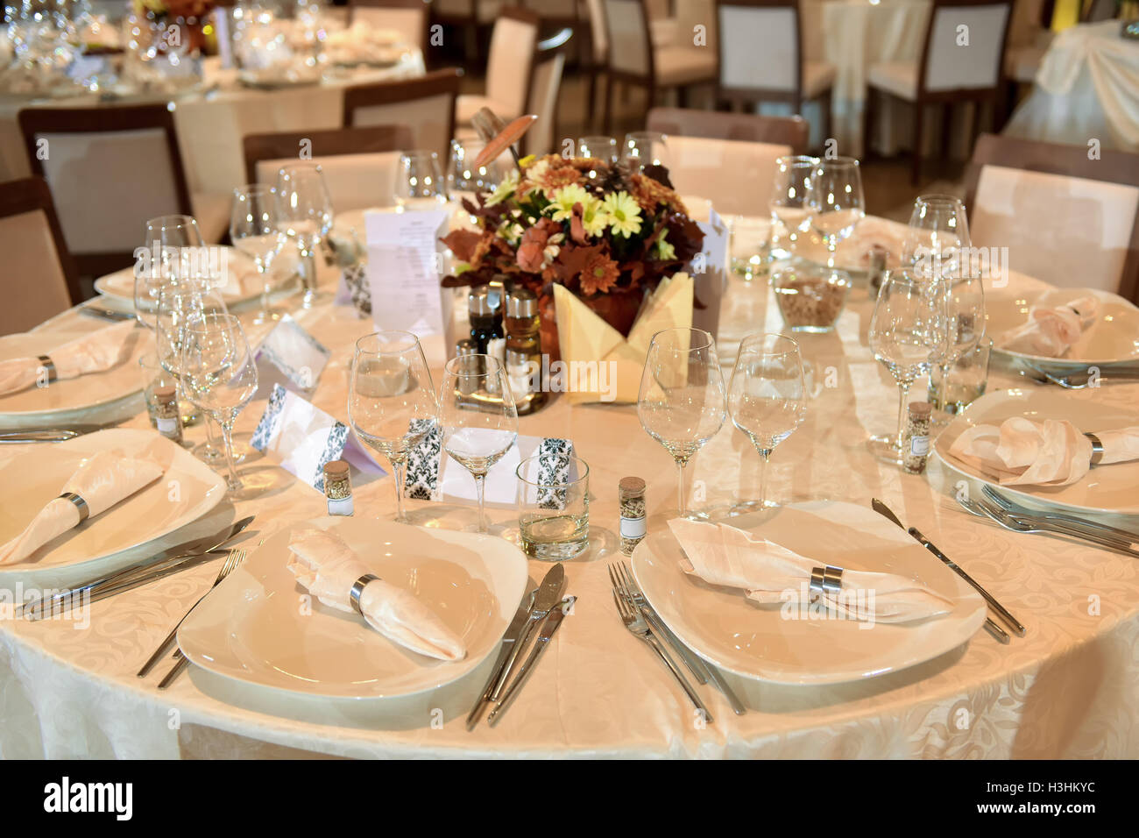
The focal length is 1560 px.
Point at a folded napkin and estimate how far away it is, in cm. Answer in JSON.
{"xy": [794, 575], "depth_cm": 123.6}
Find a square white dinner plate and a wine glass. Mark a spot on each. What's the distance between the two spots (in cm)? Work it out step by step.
Square white dinner plate: pixel (807, 637), depth: about 120.1 cm
Wine glass: pixel (392, 398), depth: about 132.7 cm
Offset in the image plane: about 38.3 cm
Depth offset = 132.7 - 120.1 = 12.6 cm
Straight-line distance = sqrt(offset in the image plane^2 + depth offset^2) = sqrt(38.3^2 + 12.6^2) = 40.3 cm
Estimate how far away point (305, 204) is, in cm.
189.1
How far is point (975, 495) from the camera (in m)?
1.406
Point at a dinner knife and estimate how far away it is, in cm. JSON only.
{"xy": [143, 570], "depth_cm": 131.6}
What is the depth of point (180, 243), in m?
1.785
